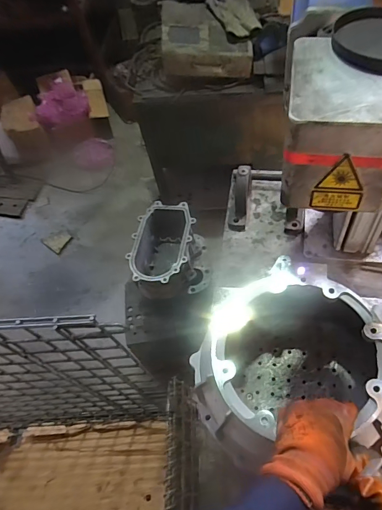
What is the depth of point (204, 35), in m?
1.221
